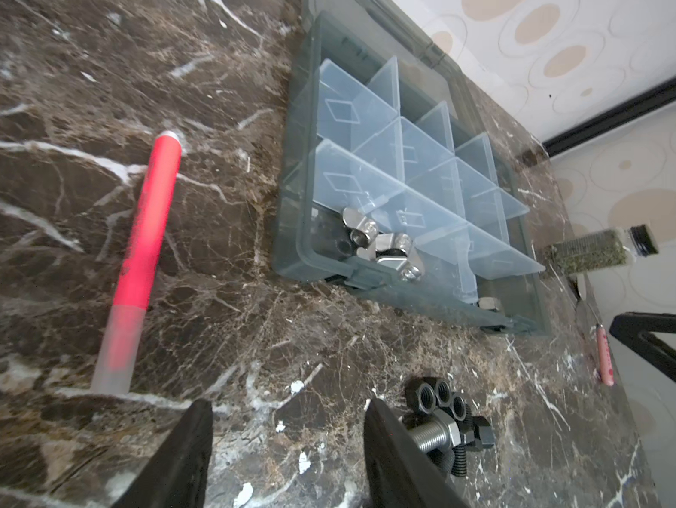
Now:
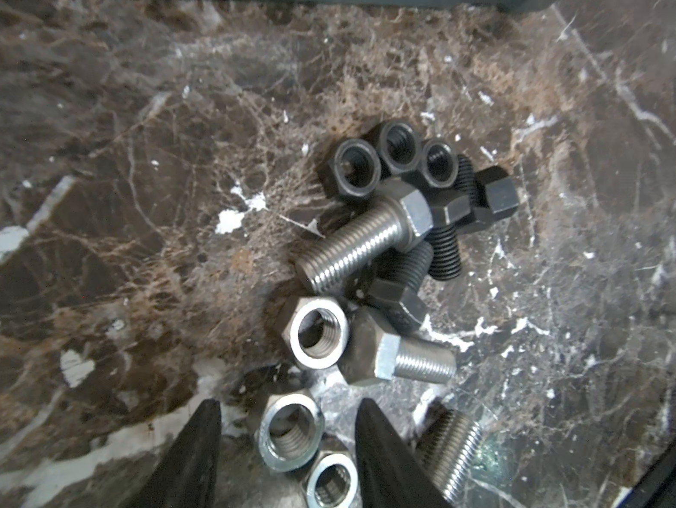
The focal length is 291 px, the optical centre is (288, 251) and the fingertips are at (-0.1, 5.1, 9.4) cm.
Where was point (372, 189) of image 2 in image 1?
[431, 411]
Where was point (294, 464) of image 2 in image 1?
out of view
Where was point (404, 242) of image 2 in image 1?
[445, 446]
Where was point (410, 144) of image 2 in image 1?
[447, 392]
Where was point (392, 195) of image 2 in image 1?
[442, 419]
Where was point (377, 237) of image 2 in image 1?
[435, 440]
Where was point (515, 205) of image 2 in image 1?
[492, 443]
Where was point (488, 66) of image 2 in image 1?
[476, 356]
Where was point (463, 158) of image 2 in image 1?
[467, 406]
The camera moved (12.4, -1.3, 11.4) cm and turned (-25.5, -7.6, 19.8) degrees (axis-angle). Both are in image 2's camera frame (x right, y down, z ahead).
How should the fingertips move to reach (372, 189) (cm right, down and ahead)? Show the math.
In image 1: (431, 411)
Lens distortion: small
Without the rotation = (431, 411) rotated by (25.5, 7.6, -19.8) degrees = (490, 215)
Shift in x = 490 − 372 = 118 px
Pixels from centre = 490 − 288 = 202 px
Depth = (focal length × move right − pixels from centre × move ahead) / shift = (291 × 12.4 − 202 × 11.4) / 118 = (3608.4 − 2302.8) / 118 = 1305.6 / 118 = 11.1 cm
Right of the camera ≈ 3.2 cm
Down from the camera ≈ -2.2 cm
Offset = (right, down, depth) − fingertips = (3.2, -2.2, 11.1) − (-0.1, 5.1, 9.4) = (3.3, -7.3, 1.7) cm
Between the fingers? no
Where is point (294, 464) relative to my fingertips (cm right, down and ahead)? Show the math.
In image 1: out of view, so can't triangulate
Depth ≈ 9.6 cm
Right of the camera ≈ 0.2 cm
Down from the camera ≈ 6.6 cm
Offset = (right, down, depth) − fingertips = (0.2, 6.6, 9.6) − (-0.1, 5.1, 9.4) = (0.3, 1.5, 0.2) cm
Between the fingers? maybe
